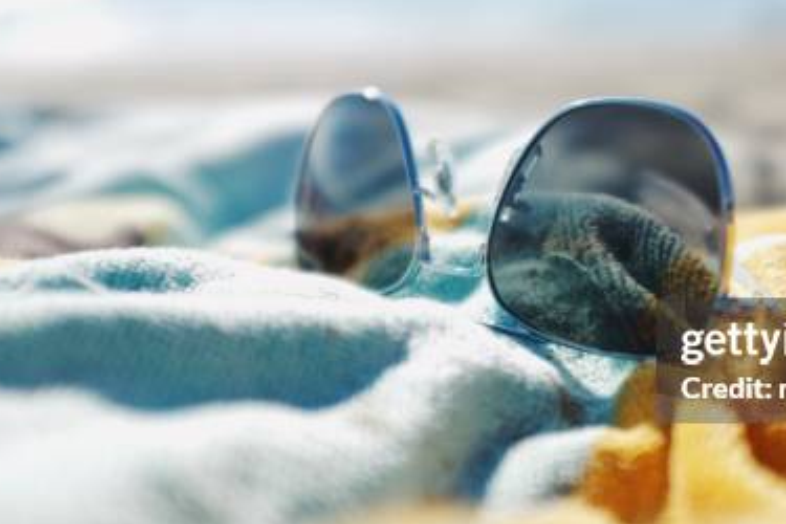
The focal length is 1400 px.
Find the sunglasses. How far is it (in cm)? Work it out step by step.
Pixel: (546, 229)
Edge pixels: (294, 195), (726, 237)
Apparent size = sqrt((726 - 294)^2 + (237 - 195)^2) = 434 px
True size: about 11.5 cm
Distance from the camera = focal length * true size / apparent size = 1400 * 11.5 / 434 = 37.1 cm
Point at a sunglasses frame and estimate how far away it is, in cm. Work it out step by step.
Pixel: (504, 189)
Edge pixels: (298, 189), (734, 206)
Apparent size = sqrt((734 - 298)^2 + (206 - 189)^2) = 436 px
True size: about 11.0 cm
Distance from the camera = focal length * true size / apparent size = 1400 * 11.0 / 436 = 35.3 cm
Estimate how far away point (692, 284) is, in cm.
33.6
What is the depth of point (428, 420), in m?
0.28
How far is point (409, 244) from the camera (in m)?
0.40
